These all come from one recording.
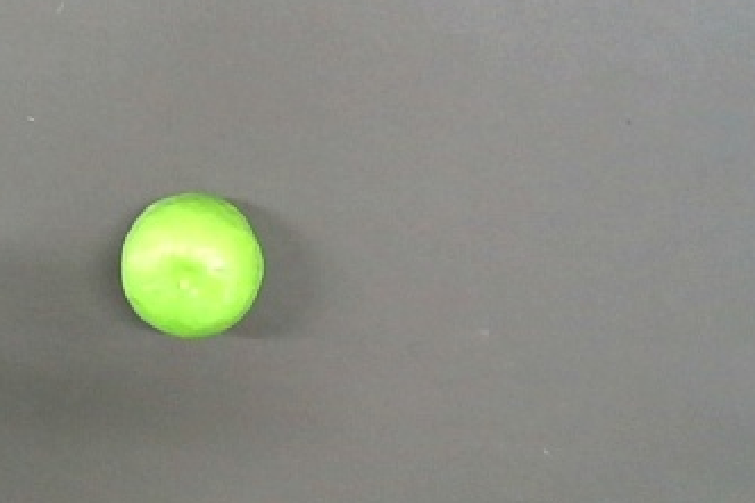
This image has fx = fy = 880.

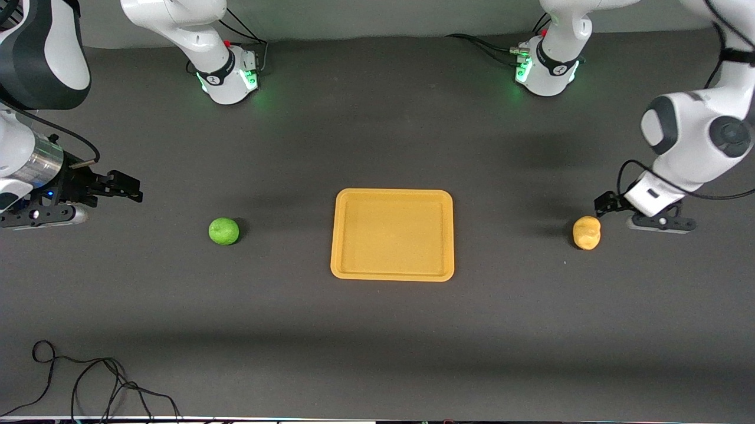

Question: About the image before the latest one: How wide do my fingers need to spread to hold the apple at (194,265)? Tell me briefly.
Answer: Just about 77 millimetres.

